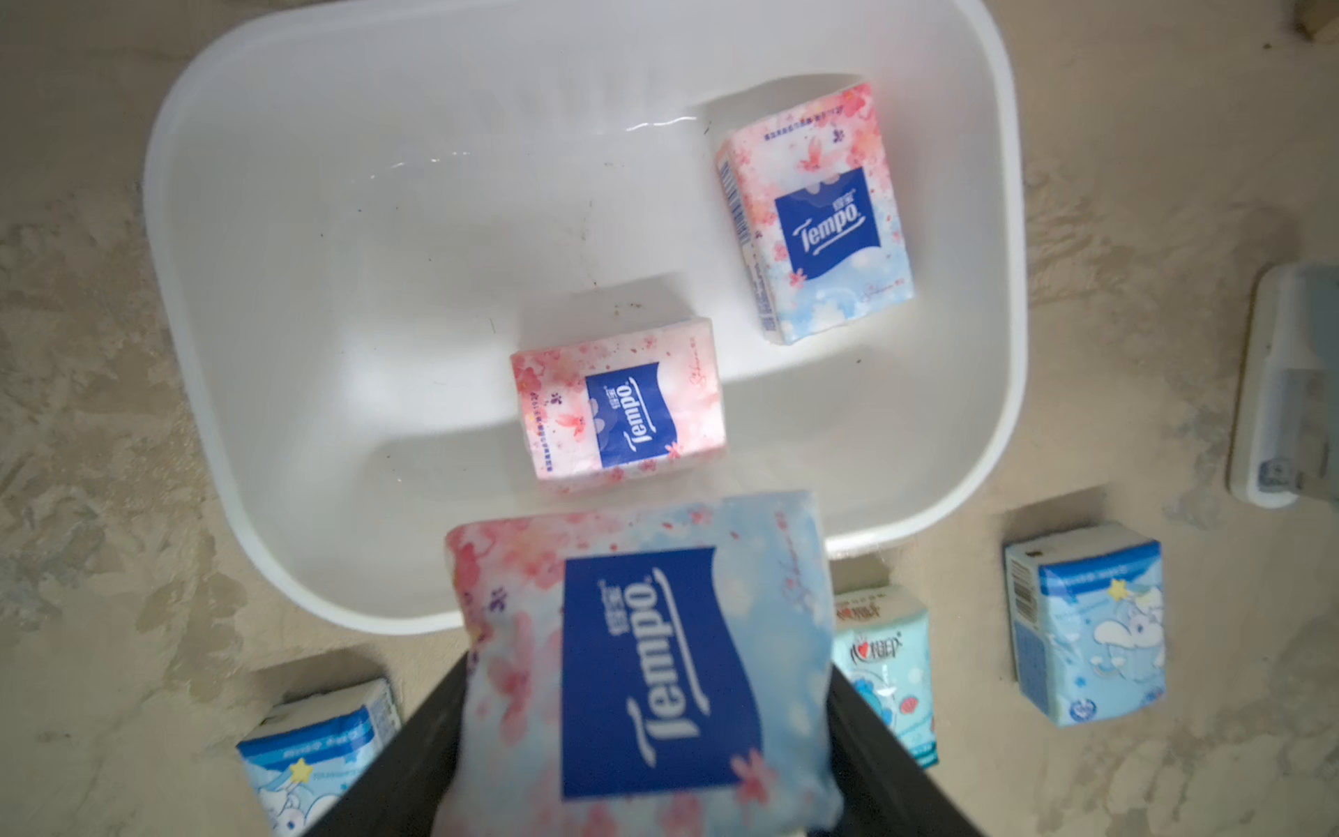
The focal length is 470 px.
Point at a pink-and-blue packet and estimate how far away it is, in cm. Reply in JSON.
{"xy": [648, 623], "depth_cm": 8.4}
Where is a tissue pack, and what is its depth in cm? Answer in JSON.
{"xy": [1085, 577], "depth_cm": 19.9}
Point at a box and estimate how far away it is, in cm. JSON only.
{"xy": [318, 739], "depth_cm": 18.4}
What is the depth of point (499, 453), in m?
0.194
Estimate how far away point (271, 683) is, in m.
0.205
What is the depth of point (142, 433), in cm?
18.6
